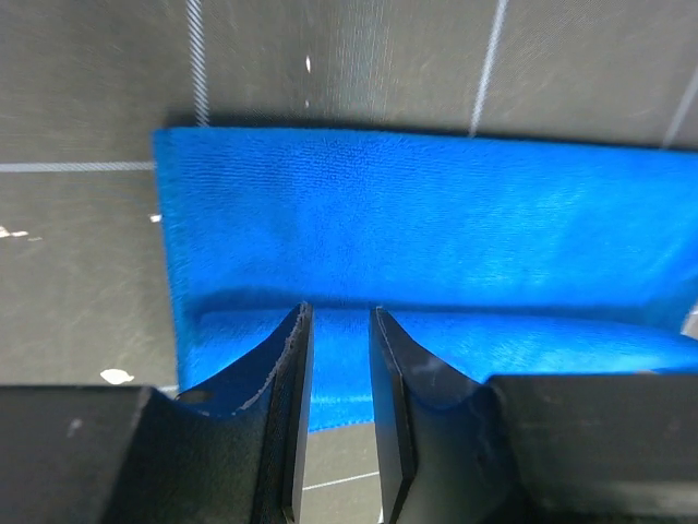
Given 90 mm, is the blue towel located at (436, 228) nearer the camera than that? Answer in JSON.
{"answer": false}
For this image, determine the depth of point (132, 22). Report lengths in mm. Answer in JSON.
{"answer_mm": 124}
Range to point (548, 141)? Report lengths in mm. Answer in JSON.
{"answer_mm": 186}
